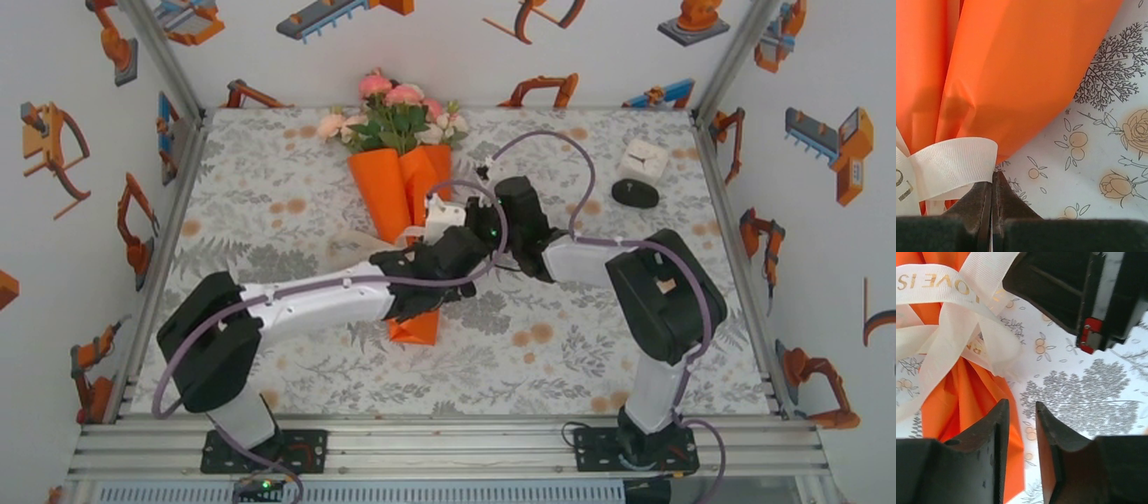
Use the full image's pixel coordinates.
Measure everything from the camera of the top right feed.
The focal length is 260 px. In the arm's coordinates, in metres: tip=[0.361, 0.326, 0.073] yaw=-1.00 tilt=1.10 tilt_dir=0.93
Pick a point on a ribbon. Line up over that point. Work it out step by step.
Ribbon: pixel (952, 167)
Where the gripper would land: (993, 176)
Offset right in the picture: about -0.004 m
Offset up in the picture: about 0.005 m
Picture right, in the arm's axes = (cos(yaw), sin(yaw)) = (cos(-1.00), sin(-1.00)) = (0.540, -0.841)
Picture up, in the arm's axes = (-sin(yaw), cos(yaw)) = (0.841, 0.540)
Move = offset right * picture right + offset up * picture up = -0.004 * (0.540, -0.841) + 0.005 * (0.841, 0.540) = (0.002, 0.006) m
New position = tip + move = (0.361, 0.326) + (0.002, 0.006) = (0.363, 0.332) m
Distance to move = sqrt(0.002^2 + 0.006^2) = 0.006 m
Lined up already (within 0.02 m)? 0.006 < 0.02, so yes
